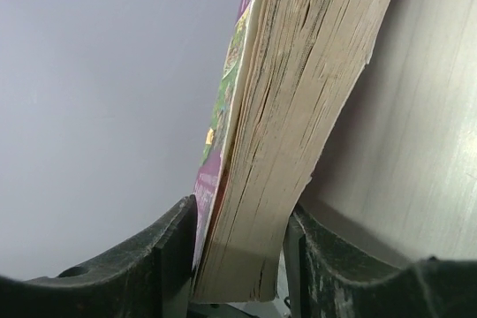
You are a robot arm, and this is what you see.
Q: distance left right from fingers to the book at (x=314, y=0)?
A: 2.8 centimeters right
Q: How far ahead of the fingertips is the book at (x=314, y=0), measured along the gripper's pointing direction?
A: 3.6 centimeters
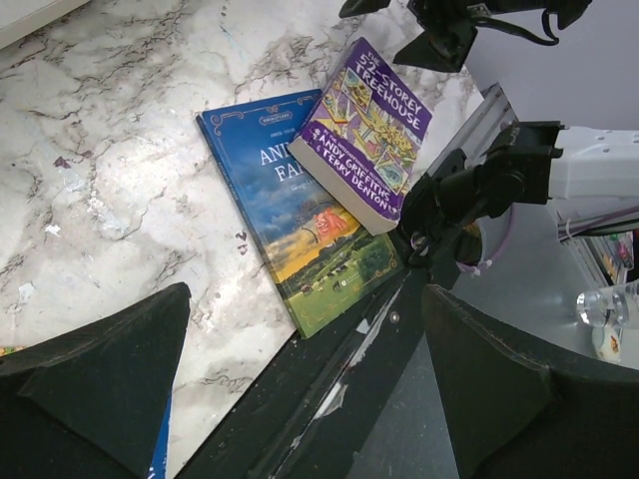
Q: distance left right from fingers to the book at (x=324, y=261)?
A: 0.9 centimeters right
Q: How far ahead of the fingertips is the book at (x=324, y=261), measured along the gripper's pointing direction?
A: 14.1 centimeters
